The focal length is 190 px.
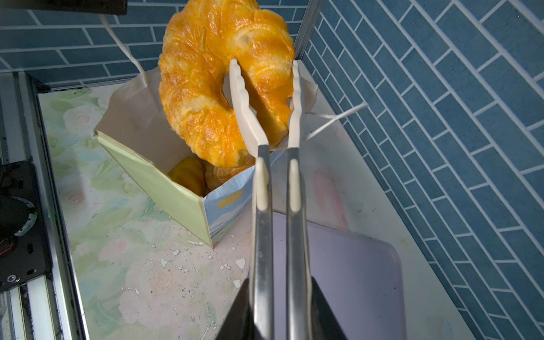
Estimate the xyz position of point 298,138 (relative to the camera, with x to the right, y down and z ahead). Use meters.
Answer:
(0.013, -0.022, 0.114)

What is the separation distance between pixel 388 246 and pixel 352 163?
9.21 inches

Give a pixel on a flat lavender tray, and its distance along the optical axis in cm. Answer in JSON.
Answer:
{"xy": [353, 265], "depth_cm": 46.5}

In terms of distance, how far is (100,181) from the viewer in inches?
14.92

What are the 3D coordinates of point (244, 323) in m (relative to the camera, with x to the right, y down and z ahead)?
(-0.011, 0.045, 0.063)

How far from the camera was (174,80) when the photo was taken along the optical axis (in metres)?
0.150

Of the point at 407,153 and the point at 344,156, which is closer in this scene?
the point at 407,153

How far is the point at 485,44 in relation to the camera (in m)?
0.343

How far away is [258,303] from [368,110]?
0.612 metres

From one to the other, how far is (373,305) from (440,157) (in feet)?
1.173

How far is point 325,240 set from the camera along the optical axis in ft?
1.535

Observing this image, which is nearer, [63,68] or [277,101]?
[277,101]

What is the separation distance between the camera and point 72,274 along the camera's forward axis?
0.323 metres

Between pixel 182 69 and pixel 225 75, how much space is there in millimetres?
37

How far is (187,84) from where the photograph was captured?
0.148 metres

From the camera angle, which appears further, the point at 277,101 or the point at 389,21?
the point at 389,21

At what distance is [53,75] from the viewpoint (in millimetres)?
439

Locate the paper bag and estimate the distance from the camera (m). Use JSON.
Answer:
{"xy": [159, 179], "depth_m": 0.183}

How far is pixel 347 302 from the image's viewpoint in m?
0.427

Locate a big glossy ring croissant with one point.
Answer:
(206, 88)
